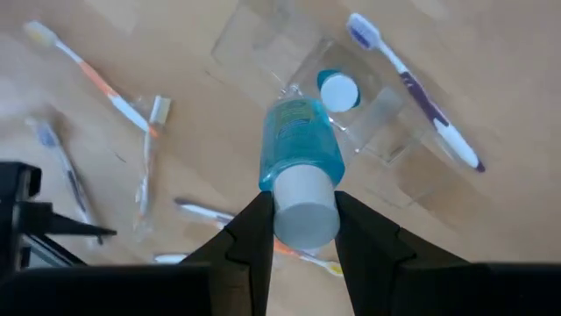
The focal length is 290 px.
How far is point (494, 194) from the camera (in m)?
0.27
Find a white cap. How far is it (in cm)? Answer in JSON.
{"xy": [307, 214], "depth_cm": 9.1}
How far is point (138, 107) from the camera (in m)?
0.31
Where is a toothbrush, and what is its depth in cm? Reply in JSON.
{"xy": [363, 31], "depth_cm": 23.9}
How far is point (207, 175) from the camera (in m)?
0.33
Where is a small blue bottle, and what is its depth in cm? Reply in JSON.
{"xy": [302, 166], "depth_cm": 10.6}
